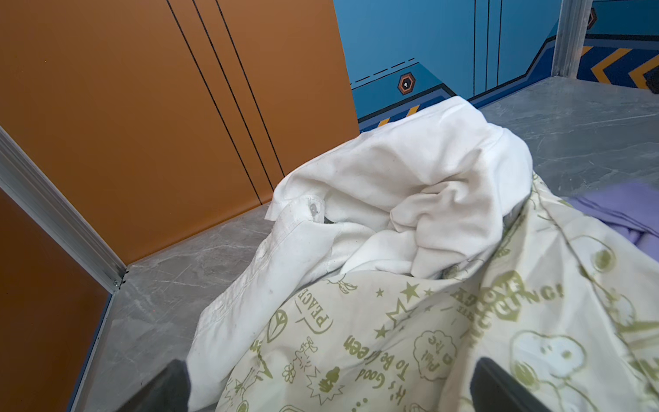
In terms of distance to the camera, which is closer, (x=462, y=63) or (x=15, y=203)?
(x=15, y=203)

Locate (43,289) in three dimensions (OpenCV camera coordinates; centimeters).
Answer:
(-45.9, 12.6, 47.4)

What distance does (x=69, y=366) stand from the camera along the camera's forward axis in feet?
1.512

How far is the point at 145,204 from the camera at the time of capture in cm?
60.4

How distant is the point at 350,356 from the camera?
22.1cm

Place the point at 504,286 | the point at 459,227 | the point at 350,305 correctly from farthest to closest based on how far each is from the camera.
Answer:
the point at 350,305 > the point at 459,227 > the point at 504,286

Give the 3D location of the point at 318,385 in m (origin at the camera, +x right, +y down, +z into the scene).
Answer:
(-0.008, 0.129, 0.222)

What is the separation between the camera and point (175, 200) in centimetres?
62.0

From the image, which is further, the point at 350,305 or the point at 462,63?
the point at 462,63

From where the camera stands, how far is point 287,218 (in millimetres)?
287

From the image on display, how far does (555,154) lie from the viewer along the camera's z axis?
511 millimetres

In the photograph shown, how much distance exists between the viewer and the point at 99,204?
0.576 meters

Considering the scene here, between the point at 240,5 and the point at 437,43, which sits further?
the point at 437,43

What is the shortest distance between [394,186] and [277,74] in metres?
0.418

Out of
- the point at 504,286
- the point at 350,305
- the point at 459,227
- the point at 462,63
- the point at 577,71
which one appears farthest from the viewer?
the point at 577,71

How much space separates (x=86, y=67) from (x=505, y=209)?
2.036 feet

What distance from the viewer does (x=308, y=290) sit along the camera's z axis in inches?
10.29

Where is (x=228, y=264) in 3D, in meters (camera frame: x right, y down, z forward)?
(-0.180, 0.097, 0.523)

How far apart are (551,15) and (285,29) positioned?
2.197 feet

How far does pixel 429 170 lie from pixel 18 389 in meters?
0.566

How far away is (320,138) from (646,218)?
1.784 ft

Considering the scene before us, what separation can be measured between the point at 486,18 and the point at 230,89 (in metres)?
0.592

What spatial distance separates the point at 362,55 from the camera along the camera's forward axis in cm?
61.4
